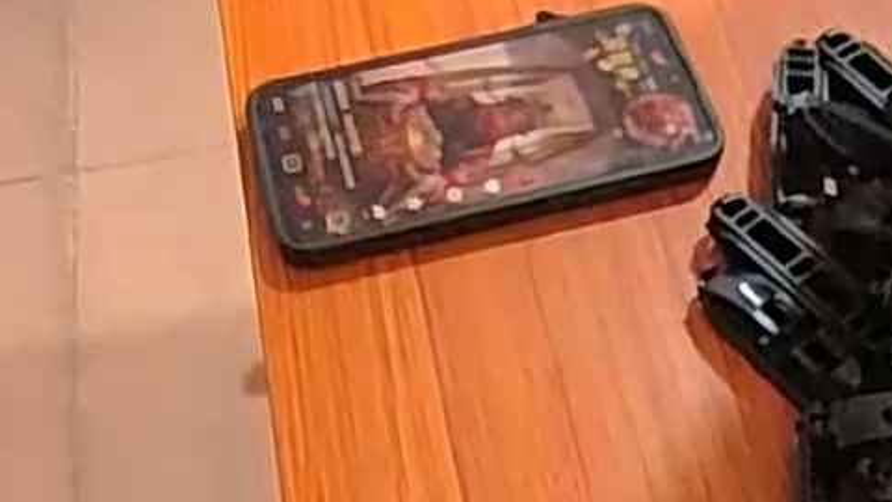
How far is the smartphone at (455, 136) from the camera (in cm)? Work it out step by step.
Edge pixels: (251, 181), (699, 79)
True size parallel to the image plane ≈ 16.4 cm
Size in the image = sqrt((699 - 251)^2 + (181 - 79)^2) = 459 px
Focal length ≈ 1300 px
Distance = focal length * true size / size in the image = 1300 * 16.4 / 459 = 46.4 cm
